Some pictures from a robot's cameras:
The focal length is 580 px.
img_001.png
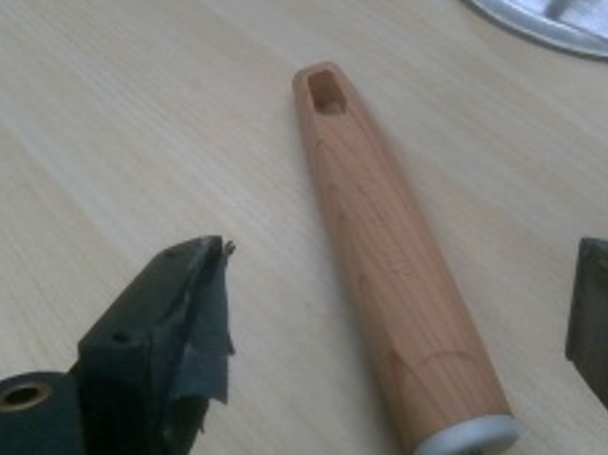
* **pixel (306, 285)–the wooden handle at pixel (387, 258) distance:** 30 mm
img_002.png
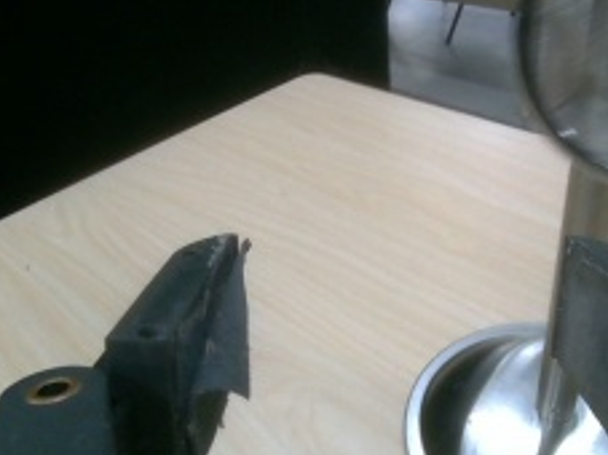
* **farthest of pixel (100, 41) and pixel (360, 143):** pixel (100, 41)
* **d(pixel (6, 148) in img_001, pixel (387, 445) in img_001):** 146 mm
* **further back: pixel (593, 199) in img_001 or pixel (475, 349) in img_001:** pixel (593, 199) in img_001
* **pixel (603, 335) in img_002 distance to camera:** 86 mm
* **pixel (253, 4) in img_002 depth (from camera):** 1392 mm
